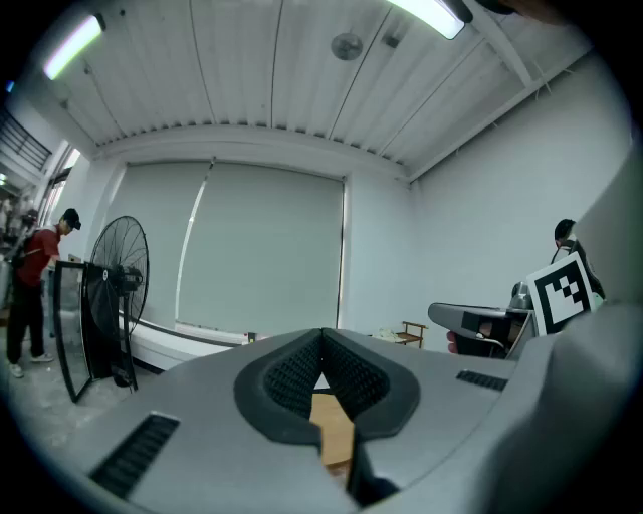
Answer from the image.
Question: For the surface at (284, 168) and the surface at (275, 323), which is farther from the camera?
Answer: the surface at (284, 168)

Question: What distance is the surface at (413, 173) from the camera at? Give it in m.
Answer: about 2.20 m

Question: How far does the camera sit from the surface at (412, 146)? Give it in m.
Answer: about 1.91 m

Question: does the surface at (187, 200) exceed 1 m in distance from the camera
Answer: yes

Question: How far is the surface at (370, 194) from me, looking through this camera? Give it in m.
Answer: about 2.13 m

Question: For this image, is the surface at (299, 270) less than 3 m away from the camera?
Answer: yes

